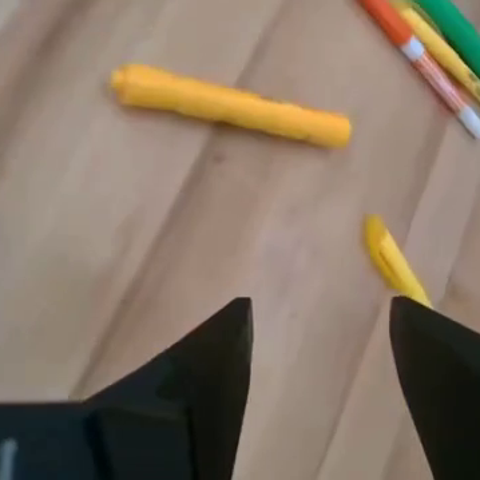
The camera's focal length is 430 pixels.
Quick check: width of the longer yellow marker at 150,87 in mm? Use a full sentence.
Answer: In reality, the longer yellow marker at 150,87 is 16 millimetres wide.
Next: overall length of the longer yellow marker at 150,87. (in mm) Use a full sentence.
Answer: In the real world, the longest dimension of the longer yellow marker at 150,87 is about 124 millimetres.
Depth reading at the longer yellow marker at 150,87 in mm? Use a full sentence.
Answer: The image puts the longer yellow marker at 150,87 at a depth of 189 millimetres.
